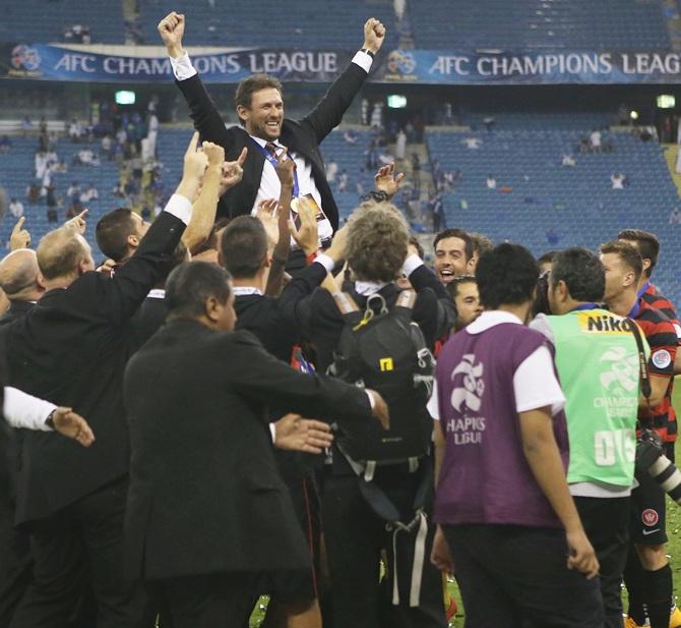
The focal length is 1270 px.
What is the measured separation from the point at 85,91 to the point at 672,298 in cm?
2123

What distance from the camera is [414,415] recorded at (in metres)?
5.61

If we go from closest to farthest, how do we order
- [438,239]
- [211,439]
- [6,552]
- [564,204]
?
[211,439] < [6,552] < [438,239] < [564,204]

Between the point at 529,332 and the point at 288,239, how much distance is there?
1.71m

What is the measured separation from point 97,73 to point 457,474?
40.0 meters

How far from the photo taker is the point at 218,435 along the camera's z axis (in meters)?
4.83

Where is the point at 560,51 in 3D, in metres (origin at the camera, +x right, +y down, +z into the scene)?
(7.74, -9.22, 44.81)

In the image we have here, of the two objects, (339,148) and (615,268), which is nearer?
(615,268)

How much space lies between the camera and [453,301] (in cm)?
645

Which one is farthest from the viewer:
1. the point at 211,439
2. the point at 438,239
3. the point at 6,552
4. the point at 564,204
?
the point at 564,204

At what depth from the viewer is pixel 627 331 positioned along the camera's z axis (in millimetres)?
5801

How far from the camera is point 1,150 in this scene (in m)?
42.7

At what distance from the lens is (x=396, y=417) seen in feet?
18.3

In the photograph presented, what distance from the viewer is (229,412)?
15.9ft

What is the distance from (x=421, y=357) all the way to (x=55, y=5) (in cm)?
4385

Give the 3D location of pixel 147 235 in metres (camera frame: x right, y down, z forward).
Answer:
(-0.89, -0.36, 5.90)

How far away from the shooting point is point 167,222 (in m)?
5.94

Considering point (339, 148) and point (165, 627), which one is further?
point (339, 148)

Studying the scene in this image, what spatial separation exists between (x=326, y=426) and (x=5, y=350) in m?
1.83

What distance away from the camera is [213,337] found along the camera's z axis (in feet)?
16.0

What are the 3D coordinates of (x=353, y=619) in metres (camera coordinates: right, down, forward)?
(0.06, 1.40, 5.84)

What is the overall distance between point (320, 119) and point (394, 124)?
1499 inches

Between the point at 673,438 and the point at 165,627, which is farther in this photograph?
the point at 673,438
